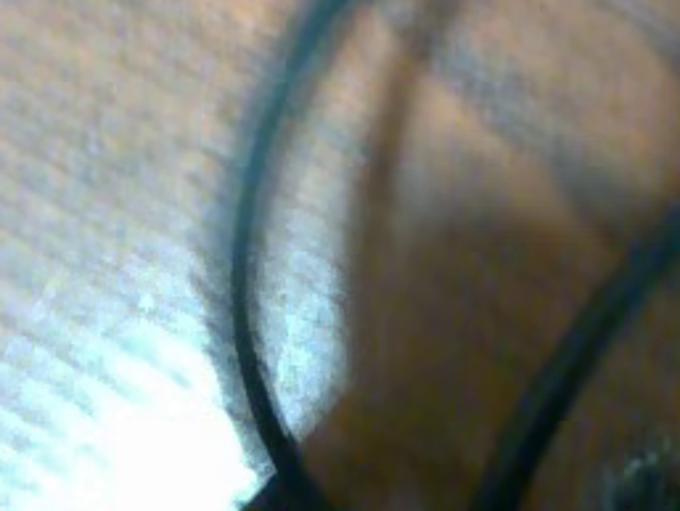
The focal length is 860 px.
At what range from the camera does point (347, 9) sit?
0.313 feet

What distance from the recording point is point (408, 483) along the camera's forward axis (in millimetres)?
99

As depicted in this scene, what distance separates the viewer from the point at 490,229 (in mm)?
95

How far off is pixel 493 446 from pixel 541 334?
1.4 centimetres

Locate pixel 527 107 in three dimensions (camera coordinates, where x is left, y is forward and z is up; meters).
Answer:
(-0.021, 0.093, 0.016)

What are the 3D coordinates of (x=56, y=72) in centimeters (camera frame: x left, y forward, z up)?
(3.2, 10.3, 2.1)

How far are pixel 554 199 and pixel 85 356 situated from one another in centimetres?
5.7

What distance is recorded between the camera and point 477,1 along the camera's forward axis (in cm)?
9.3

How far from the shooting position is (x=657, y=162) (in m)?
0.091

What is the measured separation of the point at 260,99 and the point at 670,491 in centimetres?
6.4

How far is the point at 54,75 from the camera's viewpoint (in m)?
0.103

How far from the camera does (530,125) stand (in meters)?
0.093

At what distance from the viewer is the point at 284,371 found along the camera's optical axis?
10.0 cm

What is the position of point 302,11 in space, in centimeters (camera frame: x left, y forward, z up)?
(0.4, 9.7, 2.7)

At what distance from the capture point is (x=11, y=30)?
0.339ft

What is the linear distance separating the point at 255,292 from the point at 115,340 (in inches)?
0.69

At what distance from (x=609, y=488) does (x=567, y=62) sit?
0.048 m

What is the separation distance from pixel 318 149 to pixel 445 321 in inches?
0.94
